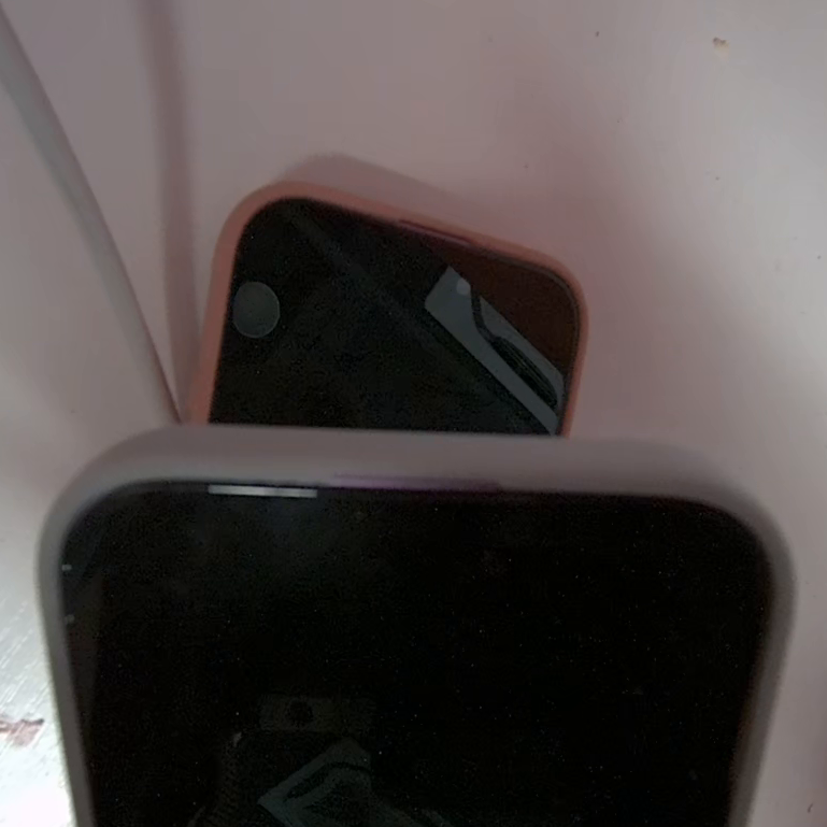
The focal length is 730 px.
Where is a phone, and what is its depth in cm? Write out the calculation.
Pixel: (379, 319)
Opposite edges: (211, 296), (580, 358)
Size in the image = √((580 - 211)² + (358 - 296)²) = 374 px
Real size ≈ 7.3 cm
Distance from the camera = focal length · real size / size in the image = 730 · 7.3 / 374 = 14.2 cm
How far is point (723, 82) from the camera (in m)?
0.161
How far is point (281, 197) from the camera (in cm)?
12.3
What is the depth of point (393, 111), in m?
0.142
